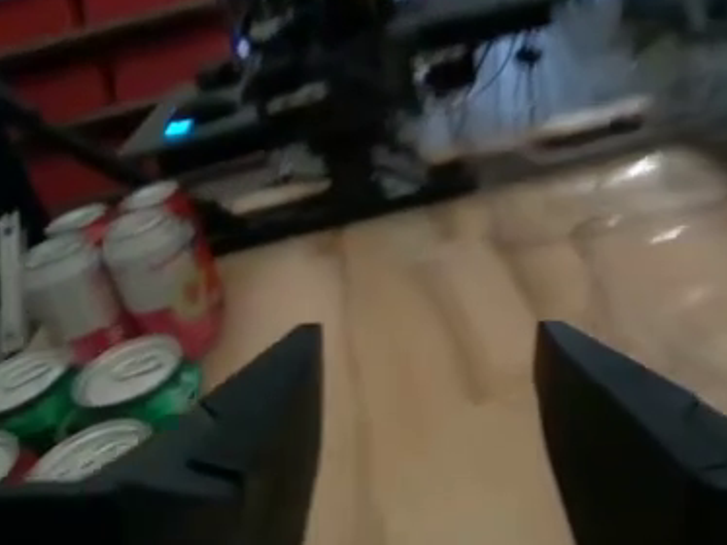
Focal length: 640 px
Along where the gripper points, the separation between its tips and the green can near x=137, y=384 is 16 centimeters.
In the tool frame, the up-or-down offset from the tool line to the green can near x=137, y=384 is 11 centimeters down.
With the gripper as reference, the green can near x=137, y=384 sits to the left.
